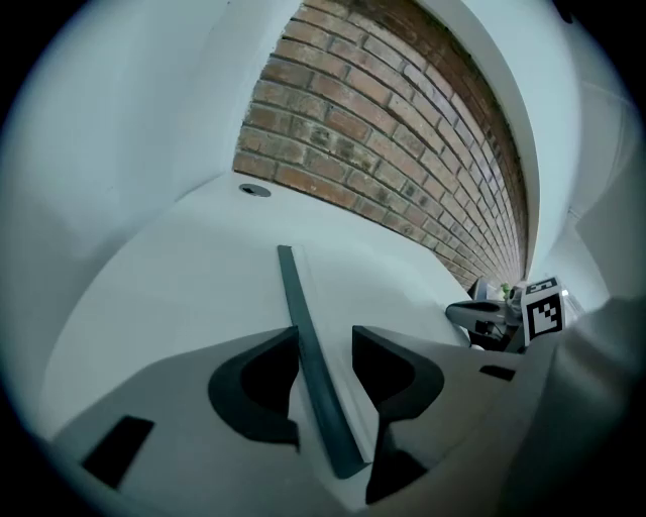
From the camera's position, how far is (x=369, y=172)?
39.1 cm

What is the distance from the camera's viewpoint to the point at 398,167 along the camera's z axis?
1.277 ft

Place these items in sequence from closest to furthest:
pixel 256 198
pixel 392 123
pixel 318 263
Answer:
pixel 318 263
pixel 256 198
pixel 392 123

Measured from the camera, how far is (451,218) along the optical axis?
1.784 ft

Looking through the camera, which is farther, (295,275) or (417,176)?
(417,176)

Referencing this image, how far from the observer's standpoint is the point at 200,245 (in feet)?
0.429

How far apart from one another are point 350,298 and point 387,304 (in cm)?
5.0

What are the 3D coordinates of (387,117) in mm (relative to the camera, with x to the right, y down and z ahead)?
(165, -356, 299)

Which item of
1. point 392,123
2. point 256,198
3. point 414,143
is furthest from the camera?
point 414,143

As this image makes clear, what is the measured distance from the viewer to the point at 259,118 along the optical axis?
0.266 m

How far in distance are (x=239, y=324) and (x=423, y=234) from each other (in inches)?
27.16

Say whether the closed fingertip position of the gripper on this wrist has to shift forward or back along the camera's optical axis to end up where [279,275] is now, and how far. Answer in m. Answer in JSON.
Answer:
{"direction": "forward", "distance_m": 0.041}

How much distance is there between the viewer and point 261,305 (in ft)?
0.387

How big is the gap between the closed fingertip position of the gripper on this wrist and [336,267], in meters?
0.101

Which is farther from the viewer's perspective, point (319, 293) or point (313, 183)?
point (313, 183)

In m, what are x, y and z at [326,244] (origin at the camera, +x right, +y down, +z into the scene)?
(0.005, -0.016, 0.241)

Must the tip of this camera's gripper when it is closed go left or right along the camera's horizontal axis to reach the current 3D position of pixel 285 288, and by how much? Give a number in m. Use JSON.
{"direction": "left", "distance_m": 0.044}

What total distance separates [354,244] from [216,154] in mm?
335

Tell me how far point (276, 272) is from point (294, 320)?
5.5 centimetres

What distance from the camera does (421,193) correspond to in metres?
0.453

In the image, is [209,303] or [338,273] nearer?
[209,303]

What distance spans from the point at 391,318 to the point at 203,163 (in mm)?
381

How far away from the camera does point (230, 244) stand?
0.498 ft

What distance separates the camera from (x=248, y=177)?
1.106ft

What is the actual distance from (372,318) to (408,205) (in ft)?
1.555

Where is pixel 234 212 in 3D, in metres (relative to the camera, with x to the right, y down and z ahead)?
(-0.129, -0.062, 0.201)

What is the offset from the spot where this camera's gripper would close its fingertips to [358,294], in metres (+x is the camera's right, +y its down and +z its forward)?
(0.034, -0.006, 0.065)
